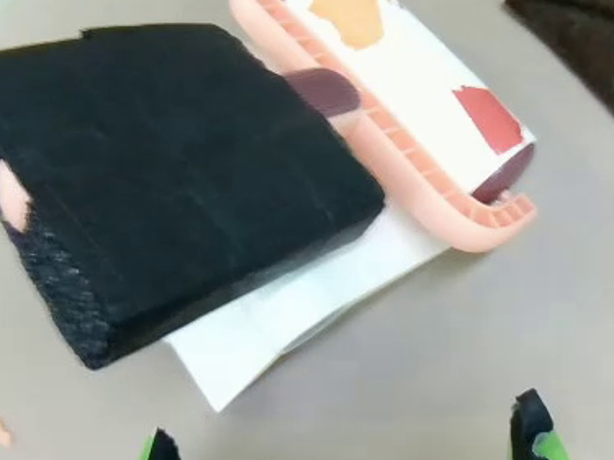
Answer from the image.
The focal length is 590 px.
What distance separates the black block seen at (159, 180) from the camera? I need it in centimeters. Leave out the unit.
11.8
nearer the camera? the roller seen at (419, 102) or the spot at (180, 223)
spot at (180, 223)
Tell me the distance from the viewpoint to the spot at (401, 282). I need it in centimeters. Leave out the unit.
24.0
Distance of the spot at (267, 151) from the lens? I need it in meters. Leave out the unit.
0.139
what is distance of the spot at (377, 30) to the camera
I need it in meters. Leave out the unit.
0.198
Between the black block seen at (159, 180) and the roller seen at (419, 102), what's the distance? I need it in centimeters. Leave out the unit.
10.5
